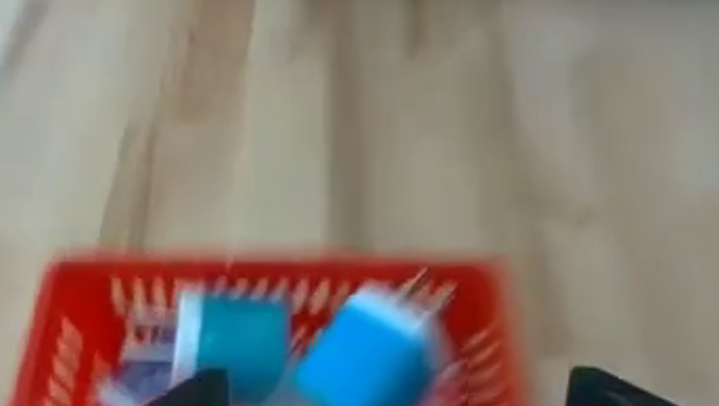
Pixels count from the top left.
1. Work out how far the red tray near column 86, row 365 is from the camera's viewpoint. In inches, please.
Maybe 8.6 in.
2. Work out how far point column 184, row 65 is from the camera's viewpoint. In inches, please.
Maybe 14.4 in.
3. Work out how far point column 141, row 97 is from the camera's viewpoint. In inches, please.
Maybe 13.7 in.
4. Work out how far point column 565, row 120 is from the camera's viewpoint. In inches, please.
Maybe 14.3 in.
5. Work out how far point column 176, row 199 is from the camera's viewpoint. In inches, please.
Maybe 12.2 in.
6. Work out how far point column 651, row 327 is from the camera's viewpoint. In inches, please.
Maybe 11.3 in.
